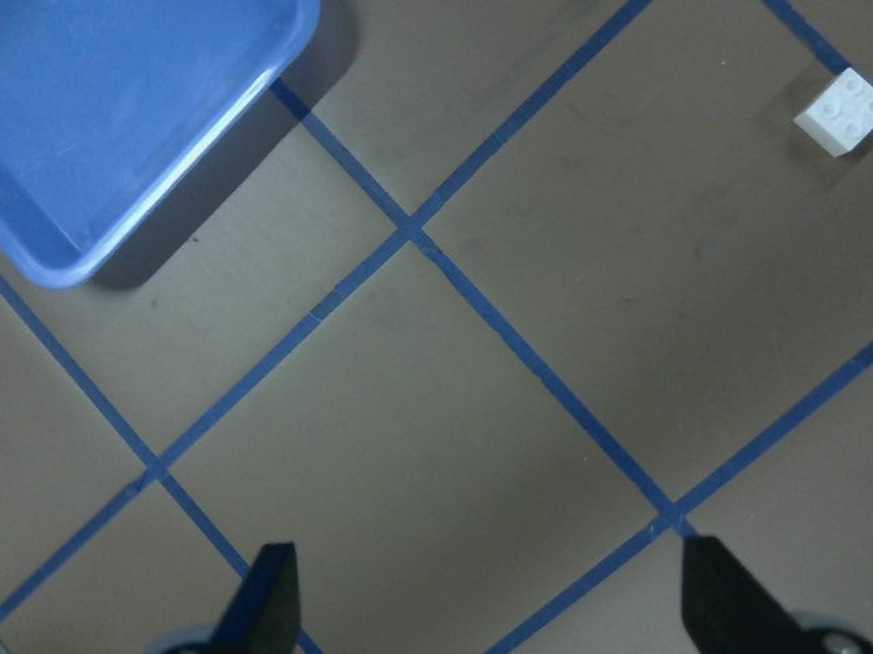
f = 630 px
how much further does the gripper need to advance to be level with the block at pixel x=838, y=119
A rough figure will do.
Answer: 19 centimeters
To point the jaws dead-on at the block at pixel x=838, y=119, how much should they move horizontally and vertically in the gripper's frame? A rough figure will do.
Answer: 20 centimeters right, 15 centimeters up
